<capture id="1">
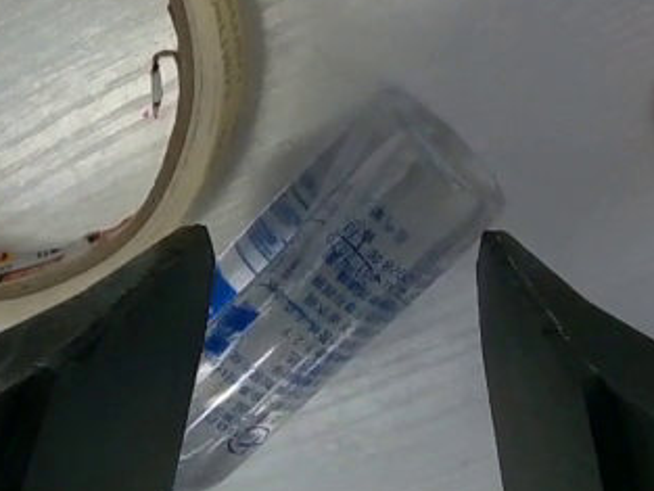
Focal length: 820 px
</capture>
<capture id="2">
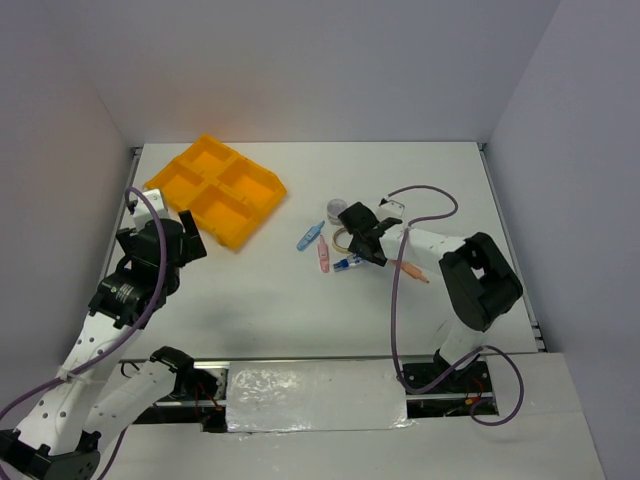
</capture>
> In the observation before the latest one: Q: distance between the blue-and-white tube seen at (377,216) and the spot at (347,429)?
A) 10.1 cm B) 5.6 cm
B
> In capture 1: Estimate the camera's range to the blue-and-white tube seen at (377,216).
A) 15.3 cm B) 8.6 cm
A
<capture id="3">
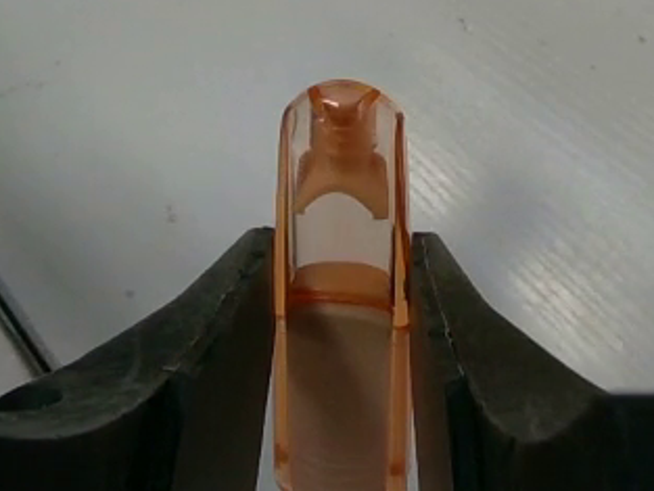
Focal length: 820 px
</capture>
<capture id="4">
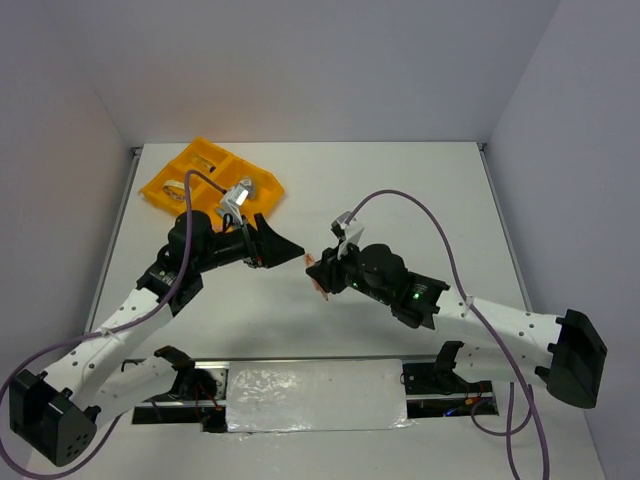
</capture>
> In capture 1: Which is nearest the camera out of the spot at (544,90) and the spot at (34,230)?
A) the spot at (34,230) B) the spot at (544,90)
B
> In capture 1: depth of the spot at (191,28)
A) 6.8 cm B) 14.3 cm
B
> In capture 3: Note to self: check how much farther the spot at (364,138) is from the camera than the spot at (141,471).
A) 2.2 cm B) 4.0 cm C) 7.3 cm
C
